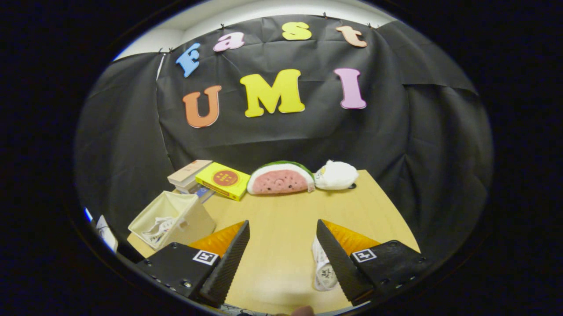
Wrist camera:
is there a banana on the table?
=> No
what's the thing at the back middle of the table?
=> It's a plush that looks like a watermelon slice.
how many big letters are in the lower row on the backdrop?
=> Three
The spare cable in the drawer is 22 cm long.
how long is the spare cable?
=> The spare cable is 22 cm long.
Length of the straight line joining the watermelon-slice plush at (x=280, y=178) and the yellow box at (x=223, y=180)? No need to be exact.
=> 0.28 metres
